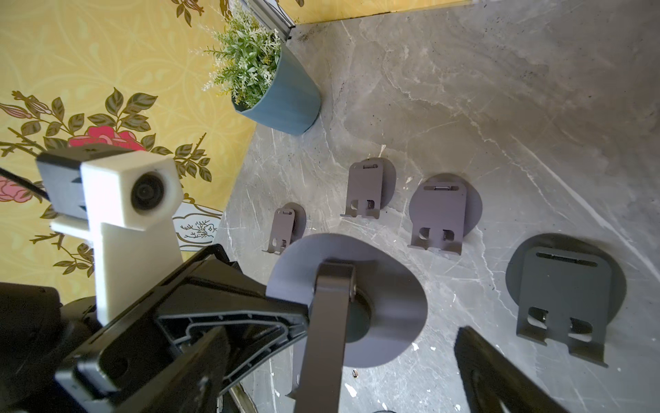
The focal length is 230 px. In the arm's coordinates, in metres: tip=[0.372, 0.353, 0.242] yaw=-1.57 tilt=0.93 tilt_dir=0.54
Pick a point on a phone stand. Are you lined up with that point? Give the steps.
Phone stand: at (393, 285)
Where the gripper would land if lowered straight down: (338, 340)
Error right in the image ≈ 0.016 m
Error up in the image ≈ 0.020 m
Image right, in the arm's axes = (cos(yaw), sin(yaw)) = (cos(-1.57), sin(-1.57)) = (0.001, -1.000)
Image up, in the arm's axes = (-sin(yaw), cos(yaw)) = (1.000, 0.001)
Move = error right × image right + error up × image up = 0.016 × (0.001, -1.000) + 0.020 × (1.000, 0.001) = (0.020, -0.016) m
Target = tip + move = (0.372, 0.353) + (0.020, -0.016) = (0.392, 0.337) m
Length of the move = √(0.020² + (-0.016)²) = 0.026 m
Lined up (within 0.02 m)? 0.026 ≥ 0.02, so no
